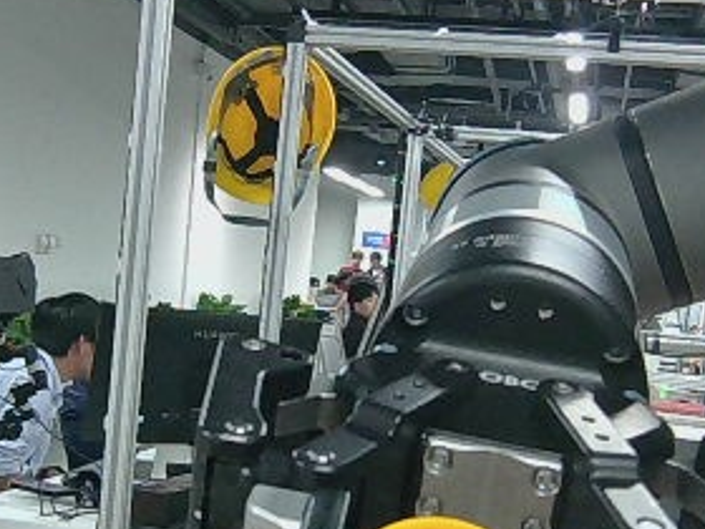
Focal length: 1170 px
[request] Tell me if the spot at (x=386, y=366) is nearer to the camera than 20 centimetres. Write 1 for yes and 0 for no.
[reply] 0
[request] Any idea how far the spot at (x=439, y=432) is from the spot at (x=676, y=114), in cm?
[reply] roughly 20.4 centimetres
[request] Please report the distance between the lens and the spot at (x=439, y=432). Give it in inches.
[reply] roughly 10.4 inches
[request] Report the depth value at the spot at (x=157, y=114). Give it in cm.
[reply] roughly 147.1 centimetres
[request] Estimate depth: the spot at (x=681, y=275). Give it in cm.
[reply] roughly 41.2 centimetres
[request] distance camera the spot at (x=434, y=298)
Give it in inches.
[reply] roughly 12.1 inches
